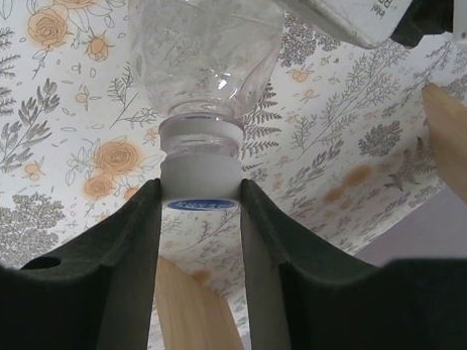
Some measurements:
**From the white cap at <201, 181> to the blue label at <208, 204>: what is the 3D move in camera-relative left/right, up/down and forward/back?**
right by 0.2 centimetres, down by 0.8 centimetres, forward by 0.6 centimetres

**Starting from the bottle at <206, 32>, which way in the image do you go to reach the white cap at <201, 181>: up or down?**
down

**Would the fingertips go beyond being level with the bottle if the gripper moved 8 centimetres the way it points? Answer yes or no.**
yes

